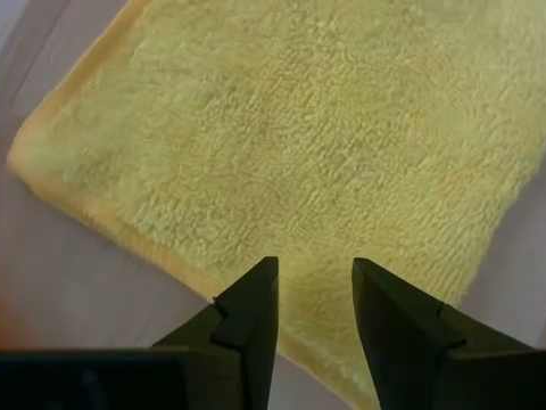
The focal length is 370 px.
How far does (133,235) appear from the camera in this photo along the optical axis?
4.94 inches

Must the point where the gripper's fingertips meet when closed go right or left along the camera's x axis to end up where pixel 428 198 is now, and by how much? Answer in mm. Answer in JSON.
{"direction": "right", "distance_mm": 44}

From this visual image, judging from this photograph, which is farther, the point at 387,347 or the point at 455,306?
the point at 455,306

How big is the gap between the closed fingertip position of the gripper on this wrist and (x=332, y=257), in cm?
2.2

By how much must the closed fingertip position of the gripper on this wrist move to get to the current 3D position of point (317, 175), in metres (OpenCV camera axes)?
(0.003, -0.030, 0.022)

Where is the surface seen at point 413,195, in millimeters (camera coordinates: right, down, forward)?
(52, -4, 134)

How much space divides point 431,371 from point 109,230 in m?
0.11

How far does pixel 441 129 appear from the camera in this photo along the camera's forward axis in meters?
0.14

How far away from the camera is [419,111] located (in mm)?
136

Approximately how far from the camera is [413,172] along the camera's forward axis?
134mm

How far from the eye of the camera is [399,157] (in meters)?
0.13

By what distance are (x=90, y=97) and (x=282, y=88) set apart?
0.07 meters

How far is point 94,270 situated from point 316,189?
80 millimetres

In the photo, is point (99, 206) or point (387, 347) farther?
point (99, 206)

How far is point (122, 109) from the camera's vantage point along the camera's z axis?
12.8 cm

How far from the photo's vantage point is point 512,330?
134mm

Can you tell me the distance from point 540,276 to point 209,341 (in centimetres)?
13.6

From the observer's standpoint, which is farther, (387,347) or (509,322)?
(509,322)

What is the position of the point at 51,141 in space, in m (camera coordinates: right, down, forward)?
(-0.075, -0.021, 0.125)

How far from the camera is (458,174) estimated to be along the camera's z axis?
0.14 m

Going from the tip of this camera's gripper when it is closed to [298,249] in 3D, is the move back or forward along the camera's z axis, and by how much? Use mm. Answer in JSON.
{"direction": "forward", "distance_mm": 20}

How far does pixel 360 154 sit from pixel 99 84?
94 millimetres

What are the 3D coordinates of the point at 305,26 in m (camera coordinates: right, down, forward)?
(0.012, -0.065, 0.135)

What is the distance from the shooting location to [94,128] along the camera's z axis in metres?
0.13

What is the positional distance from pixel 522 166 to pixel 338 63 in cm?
8.1
